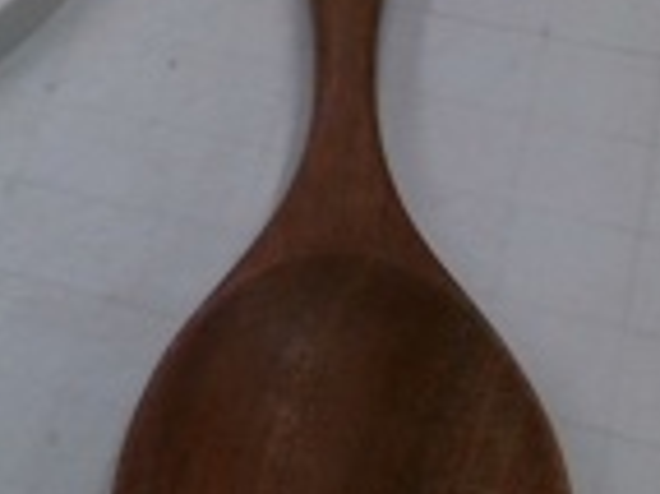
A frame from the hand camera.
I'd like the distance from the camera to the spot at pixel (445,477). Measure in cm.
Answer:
16.8 centimetres
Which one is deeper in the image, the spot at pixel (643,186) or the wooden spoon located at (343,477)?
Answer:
The spot at pixel (643,186)
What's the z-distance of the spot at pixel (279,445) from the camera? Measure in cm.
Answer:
16.7 centimetres
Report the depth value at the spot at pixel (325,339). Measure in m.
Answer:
0.174 metres
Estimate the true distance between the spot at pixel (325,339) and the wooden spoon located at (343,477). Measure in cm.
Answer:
2.4 centimetres
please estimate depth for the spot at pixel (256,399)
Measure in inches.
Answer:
6.7 inches
